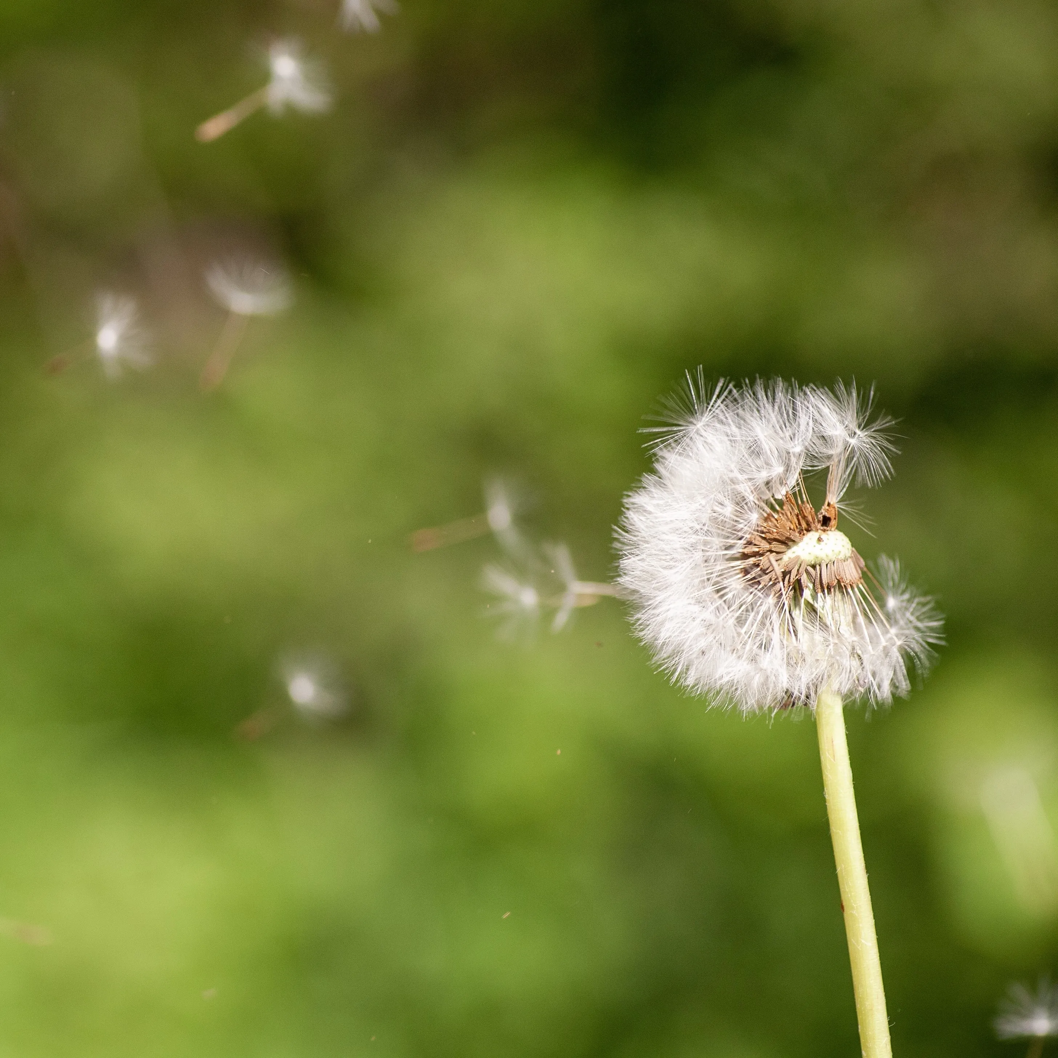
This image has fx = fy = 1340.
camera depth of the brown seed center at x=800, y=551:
15cm.
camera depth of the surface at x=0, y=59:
21cm.
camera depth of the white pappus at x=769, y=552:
15cm.
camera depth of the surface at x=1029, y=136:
21cm.
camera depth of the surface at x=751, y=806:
20cm.
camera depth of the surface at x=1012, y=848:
20cm.
